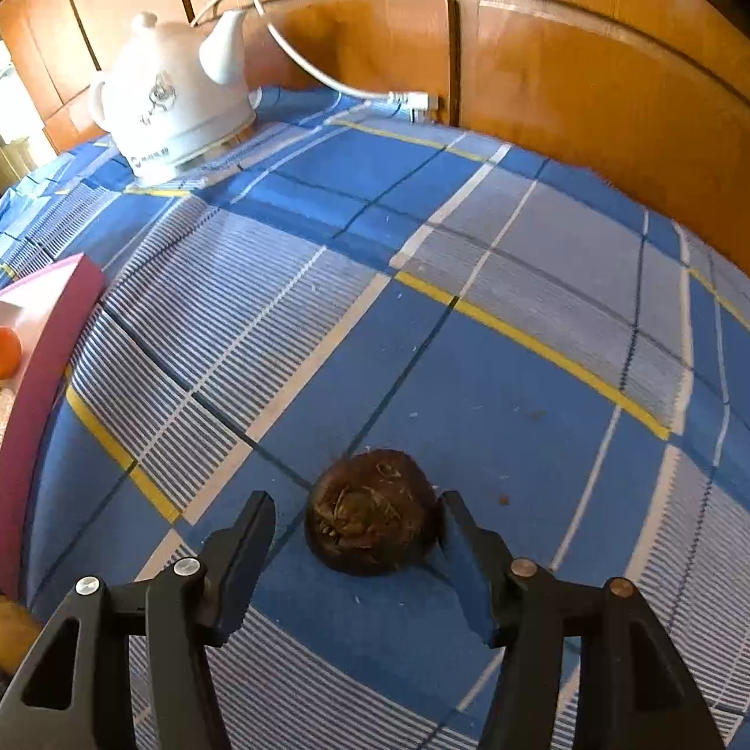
Q: How wide is the brown fruit @ (371, 511) where the fingers would close on it?
A: 0.045 m
Q: Tell me the distance from the viewpoint to the brown fruit @ (371, 511).
A: 0.105 m
